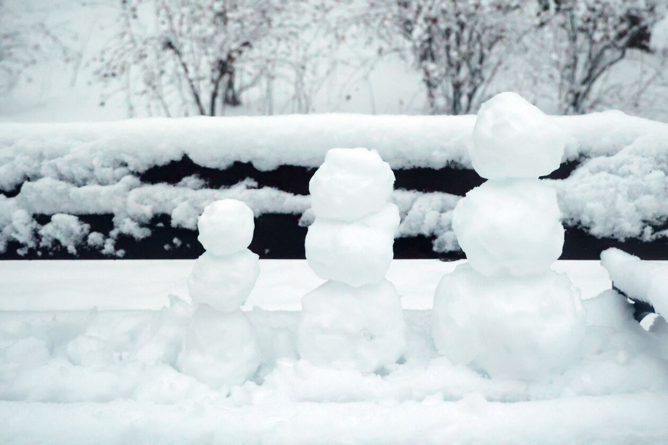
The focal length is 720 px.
- Give the depth of the round snowball @ (508, 323) relative to the camera. Tell me briefly.
- Roughly 40.3 inches from the viewpoint.
- How far off is the stacked snowball @ (511, 252) from whoever took this picture? Tell me briefly.
- 40.1 inches.
- The small snowman @ (221, 298) is how far from the camera? Tell me briefly.
- It's roughly 41.8 inches from the lens.
- How far away does the surface at (442, 327) sit from the point where this was shot? Tell me briefly.
- 42.5 inches from the camera.
